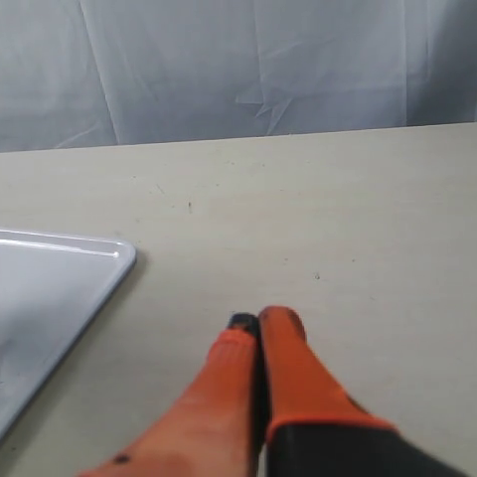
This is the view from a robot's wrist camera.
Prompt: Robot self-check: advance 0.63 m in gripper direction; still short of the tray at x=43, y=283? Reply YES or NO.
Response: NO

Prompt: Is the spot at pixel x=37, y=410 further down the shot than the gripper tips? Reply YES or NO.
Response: YES

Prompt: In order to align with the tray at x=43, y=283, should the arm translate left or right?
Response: left

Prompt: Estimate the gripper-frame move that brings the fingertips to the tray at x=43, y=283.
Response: 0.176 m to the left, then 0.121 m down, then 0.269 m forward

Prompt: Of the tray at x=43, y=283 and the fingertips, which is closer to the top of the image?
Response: the tray at x=43, y=283

